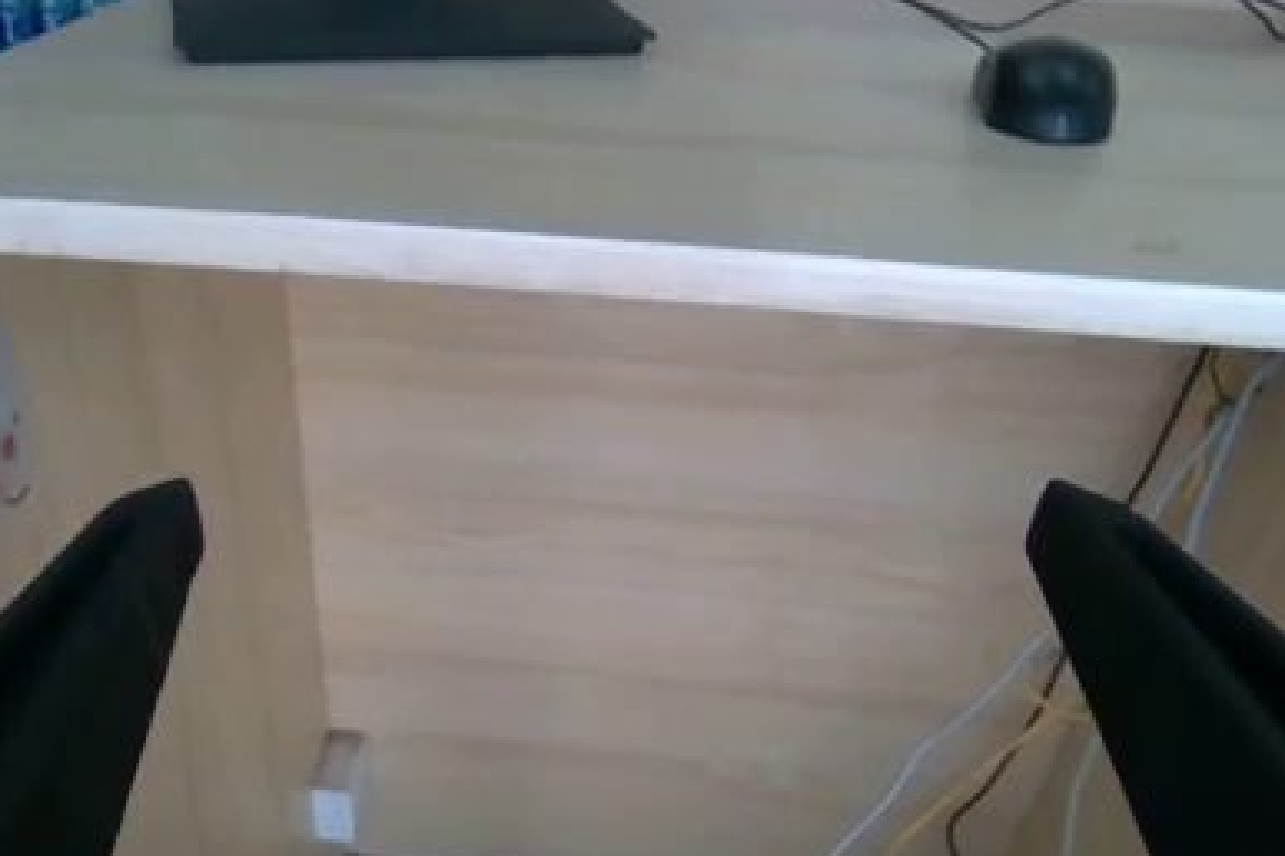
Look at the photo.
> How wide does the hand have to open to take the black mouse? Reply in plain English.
Around 5.3 cm across.
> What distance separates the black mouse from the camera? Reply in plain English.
Depth: 43.0 cm.
